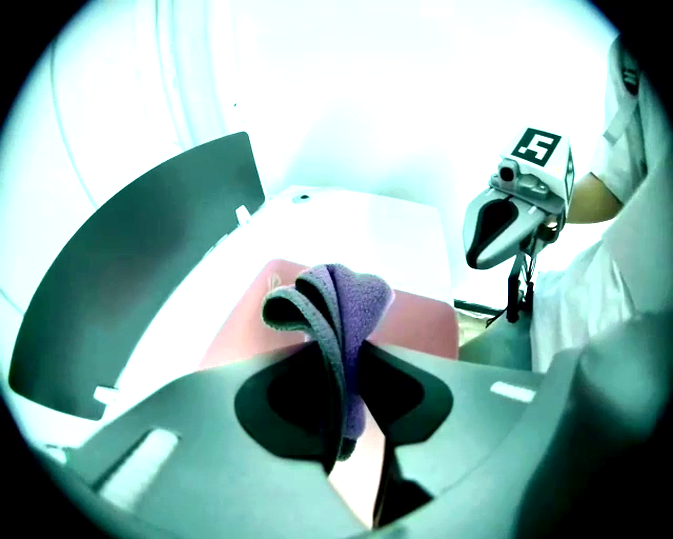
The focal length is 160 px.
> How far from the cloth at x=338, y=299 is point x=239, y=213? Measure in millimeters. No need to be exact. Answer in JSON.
{"value_mm": 457}
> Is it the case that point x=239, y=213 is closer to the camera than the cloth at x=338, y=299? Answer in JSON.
{"value": false}
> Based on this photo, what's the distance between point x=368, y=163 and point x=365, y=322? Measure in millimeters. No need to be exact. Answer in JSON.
{"value_mm": 594}
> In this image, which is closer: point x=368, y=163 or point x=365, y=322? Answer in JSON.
{"value": "point x=365, y=322"}
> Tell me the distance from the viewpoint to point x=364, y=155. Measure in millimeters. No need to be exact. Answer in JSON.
{"value_mm": 493}
